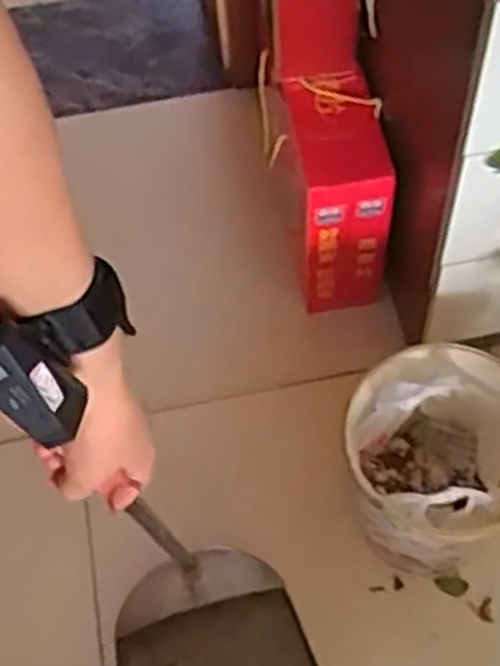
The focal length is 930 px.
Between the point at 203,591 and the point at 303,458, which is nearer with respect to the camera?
the point at 203,591

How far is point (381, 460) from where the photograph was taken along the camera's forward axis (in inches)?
44.74

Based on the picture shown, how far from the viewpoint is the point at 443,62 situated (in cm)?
101.7

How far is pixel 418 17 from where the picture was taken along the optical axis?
1.012 meters

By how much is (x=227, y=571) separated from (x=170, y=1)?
100.0 centimetres

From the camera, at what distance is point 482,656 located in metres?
1.128

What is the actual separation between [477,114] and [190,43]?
2.784 ft

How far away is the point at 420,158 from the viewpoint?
1.131m

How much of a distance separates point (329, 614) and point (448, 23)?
712mm

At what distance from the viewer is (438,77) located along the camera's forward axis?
3.424 ft

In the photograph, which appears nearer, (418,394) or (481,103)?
(481,103)

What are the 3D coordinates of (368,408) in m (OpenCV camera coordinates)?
(0.136, 0.084, 1.059)

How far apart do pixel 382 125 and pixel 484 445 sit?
0.425 metres

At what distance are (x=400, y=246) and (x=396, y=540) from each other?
392 mm

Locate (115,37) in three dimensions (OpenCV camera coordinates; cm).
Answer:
(-23.6, -52.2, 160.3)

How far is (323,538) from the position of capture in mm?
1212

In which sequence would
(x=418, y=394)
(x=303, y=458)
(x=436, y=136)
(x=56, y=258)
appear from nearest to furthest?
(x=56, y=258) → (x=418, y=394) → (x=436, y=136) → (x=303, y=458)

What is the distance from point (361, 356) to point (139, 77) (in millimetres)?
607

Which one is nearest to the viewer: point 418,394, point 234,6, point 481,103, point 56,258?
point 56,258

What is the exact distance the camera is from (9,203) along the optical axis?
0.383 m

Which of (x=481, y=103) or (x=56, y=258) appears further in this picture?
(x=481, y=103)

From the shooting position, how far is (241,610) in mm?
1171

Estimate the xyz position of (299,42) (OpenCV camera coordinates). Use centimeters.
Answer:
(6.3, -37.3, 116.0)
